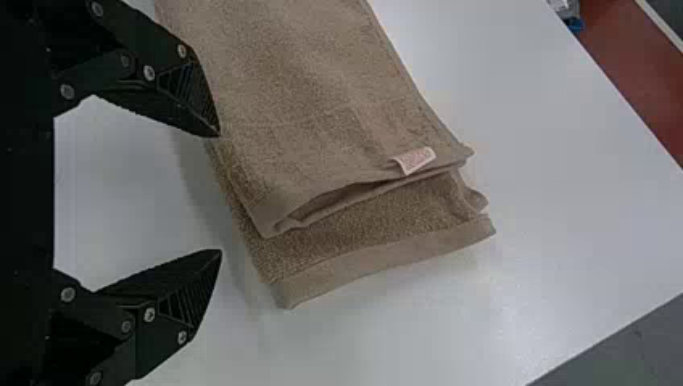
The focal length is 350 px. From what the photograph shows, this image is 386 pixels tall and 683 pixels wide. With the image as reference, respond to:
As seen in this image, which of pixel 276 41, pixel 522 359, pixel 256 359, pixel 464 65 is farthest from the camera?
pixel 464 65

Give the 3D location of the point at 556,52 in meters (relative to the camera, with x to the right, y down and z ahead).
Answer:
(0.232, -0.154, 0.383)

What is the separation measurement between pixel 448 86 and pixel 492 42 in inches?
3.66

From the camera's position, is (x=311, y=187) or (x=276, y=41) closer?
(x=311, y=187)

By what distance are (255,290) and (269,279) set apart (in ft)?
0.05

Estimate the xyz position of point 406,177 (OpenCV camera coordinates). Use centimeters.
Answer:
(4.0, -0.9, 23.4)

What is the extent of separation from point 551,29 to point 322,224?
0.37 m

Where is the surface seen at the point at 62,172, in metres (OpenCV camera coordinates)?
(-0.171, -0.011, 0.208)

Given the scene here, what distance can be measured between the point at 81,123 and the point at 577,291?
365 mm

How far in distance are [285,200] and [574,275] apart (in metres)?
0.22

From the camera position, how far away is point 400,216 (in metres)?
0.24

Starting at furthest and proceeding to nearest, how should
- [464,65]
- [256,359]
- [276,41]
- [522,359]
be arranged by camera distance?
1. [464,65]
2. [276,41]
3. [522,359]
4. [256,359]

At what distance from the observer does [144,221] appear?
0.681 ft

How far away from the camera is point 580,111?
1.140ft

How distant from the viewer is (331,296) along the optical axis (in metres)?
0.21

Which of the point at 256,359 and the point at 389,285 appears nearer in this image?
the point at 256,359

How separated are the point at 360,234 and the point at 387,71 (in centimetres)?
14.7

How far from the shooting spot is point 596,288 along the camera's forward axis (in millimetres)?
262

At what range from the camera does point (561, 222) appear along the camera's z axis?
11.09 inches

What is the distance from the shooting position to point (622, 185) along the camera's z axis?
0.32 metres

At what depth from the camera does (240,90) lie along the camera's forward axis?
0.25 m

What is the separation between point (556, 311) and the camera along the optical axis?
0.807 ft

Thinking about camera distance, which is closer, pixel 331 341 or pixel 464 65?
pixel 331 341
